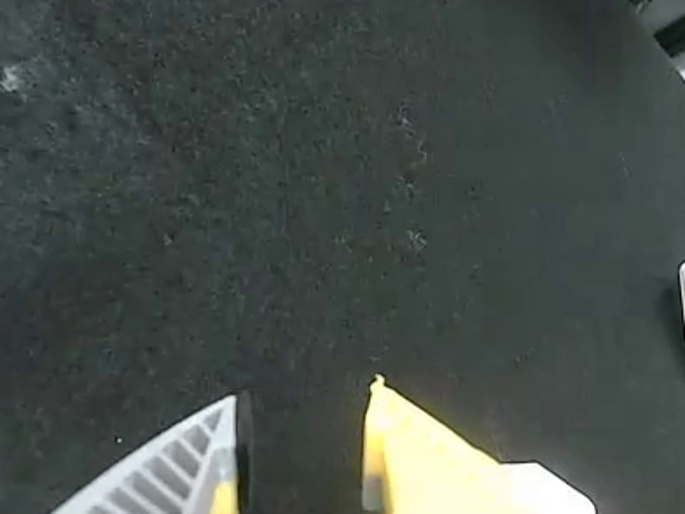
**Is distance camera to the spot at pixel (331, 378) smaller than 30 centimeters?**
Yes

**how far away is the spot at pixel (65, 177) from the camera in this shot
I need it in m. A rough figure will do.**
Maybe 0.18 meters.

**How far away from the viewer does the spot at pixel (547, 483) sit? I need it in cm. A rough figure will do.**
Maybe 21 centimeters.

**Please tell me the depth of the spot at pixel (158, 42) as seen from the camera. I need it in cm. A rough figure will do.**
Depth: 21 centimeters.

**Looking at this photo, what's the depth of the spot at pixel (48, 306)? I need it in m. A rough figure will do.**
I'd say 0.17 meters.

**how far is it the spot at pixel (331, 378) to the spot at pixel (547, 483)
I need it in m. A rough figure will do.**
About 0.06 meters apart.

